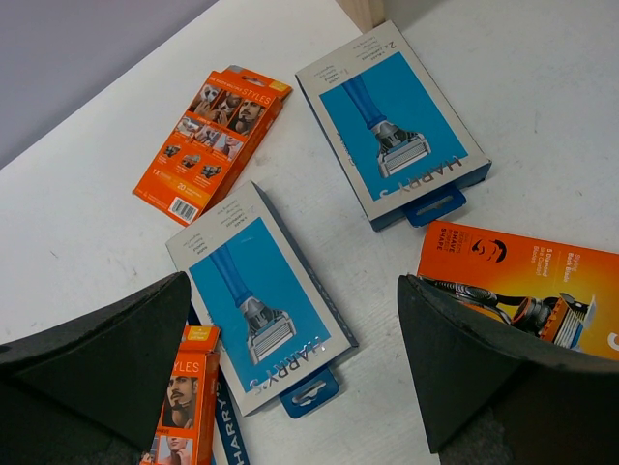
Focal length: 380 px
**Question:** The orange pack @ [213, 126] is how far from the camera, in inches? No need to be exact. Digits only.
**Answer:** 17

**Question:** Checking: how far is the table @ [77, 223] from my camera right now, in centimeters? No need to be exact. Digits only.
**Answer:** 48

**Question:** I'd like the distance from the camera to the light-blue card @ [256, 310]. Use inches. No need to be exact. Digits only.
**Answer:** 13

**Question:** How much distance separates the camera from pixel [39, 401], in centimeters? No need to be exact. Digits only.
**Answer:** 7

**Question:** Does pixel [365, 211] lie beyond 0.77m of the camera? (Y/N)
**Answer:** N

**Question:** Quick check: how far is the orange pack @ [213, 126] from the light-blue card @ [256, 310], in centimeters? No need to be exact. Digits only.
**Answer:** 21

